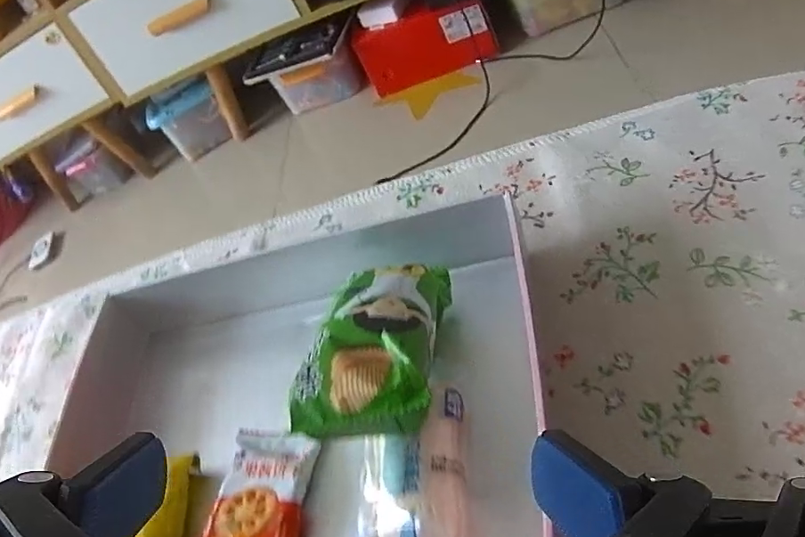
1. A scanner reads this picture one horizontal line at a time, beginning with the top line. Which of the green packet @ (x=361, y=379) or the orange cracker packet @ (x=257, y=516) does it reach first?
the green packet
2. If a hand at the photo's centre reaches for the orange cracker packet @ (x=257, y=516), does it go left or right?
left
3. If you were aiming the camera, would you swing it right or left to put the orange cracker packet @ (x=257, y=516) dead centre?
left
